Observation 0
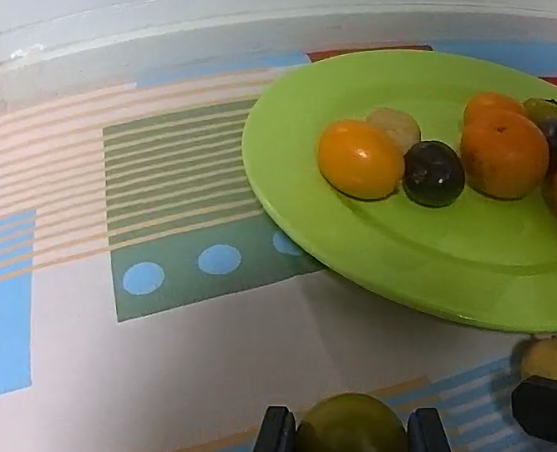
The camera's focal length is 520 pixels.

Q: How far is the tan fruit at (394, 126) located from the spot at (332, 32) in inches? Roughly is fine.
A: 5
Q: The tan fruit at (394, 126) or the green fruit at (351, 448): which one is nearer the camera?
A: green fruit
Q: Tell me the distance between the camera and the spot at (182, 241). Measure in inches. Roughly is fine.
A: 8
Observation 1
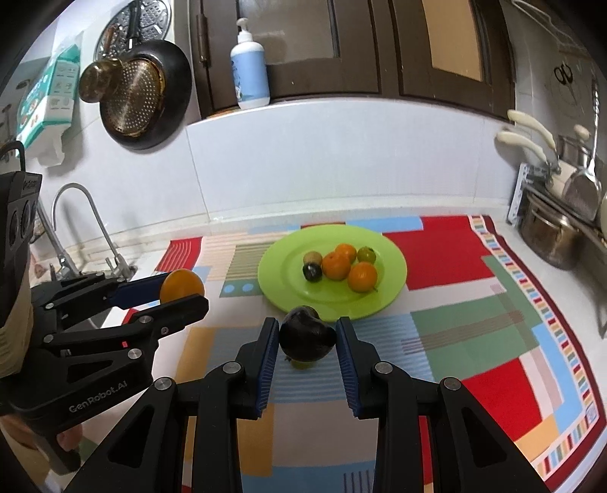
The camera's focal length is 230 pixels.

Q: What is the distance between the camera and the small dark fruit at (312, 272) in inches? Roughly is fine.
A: 13
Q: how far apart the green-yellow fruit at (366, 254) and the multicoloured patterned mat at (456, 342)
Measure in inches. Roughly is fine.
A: 7
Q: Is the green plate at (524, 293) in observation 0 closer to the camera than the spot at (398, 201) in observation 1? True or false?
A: true
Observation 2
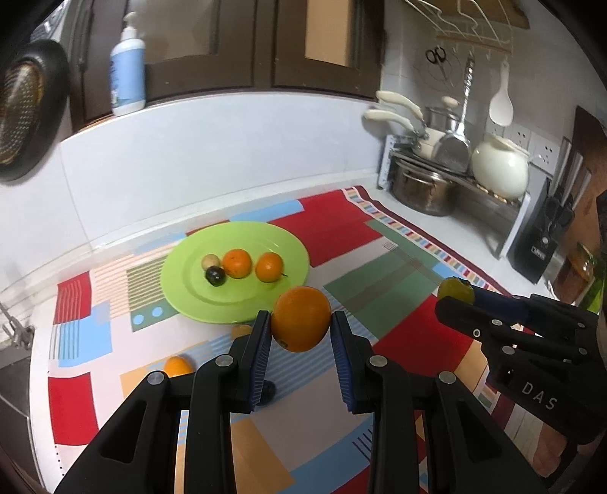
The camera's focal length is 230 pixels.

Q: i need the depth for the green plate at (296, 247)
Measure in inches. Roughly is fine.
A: 14
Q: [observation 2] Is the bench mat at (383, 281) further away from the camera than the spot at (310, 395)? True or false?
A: true
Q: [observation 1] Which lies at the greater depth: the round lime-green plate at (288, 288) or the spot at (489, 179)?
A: spot at (489, 179)
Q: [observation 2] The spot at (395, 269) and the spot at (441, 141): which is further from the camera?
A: spot at (441, 141)
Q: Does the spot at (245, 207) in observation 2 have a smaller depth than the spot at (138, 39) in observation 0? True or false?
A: false
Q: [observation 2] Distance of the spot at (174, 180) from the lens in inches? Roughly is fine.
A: 13
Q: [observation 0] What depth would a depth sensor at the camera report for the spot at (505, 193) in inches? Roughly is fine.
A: 8
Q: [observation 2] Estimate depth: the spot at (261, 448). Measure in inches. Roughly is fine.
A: 6
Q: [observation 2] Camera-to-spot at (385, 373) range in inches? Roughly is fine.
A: 3
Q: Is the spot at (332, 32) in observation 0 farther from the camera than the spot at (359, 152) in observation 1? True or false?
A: false
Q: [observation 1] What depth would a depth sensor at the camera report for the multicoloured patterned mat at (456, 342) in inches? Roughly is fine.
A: 9
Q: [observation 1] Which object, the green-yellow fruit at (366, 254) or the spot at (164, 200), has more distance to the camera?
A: spot at (164, 200)
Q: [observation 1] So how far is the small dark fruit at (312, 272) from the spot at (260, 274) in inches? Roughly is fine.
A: 3
